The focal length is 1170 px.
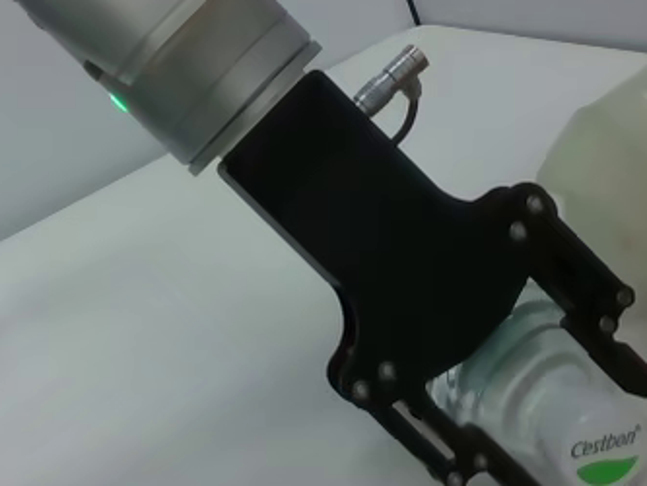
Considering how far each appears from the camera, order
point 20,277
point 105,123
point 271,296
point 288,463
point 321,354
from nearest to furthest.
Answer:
point 288,463
point 321,354
point 271,296
point 20,277
point 105,123

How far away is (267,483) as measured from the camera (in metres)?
0.472

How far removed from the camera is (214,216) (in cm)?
75.1

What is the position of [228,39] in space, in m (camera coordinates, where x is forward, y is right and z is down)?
(0.328, -0.027, -0.057)

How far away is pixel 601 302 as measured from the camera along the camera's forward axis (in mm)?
376

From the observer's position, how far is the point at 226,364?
0.571 m

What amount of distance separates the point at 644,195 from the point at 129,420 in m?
0.256

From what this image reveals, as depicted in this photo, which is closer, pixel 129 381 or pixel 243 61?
pixel 243 61

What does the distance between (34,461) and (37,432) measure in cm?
2.6

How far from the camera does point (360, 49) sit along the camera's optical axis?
3.125 feet

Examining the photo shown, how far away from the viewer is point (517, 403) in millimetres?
380

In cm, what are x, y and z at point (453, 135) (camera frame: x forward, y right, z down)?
(72.4, 8.0, -6.6)

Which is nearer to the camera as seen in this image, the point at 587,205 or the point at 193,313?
the point at 587,205

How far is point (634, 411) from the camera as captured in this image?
1.211 ft

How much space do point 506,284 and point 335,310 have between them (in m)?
0.227

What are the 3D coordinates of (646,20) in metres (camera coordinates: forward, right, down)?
(0.715, 0.193, -0.134)

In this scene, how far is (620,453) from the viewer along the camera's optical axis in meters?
0.370

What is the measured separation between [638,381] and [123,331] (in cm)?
33.4

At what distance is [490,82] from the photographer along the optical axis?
0.781m

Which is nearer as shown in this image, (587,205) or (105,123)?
(587,205)

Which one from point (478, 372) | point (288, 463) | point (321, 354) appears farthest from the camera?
point (321, 354)

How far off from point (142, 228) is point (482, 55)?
10.60 inches

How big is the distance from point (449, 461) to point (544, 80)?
0.422 m
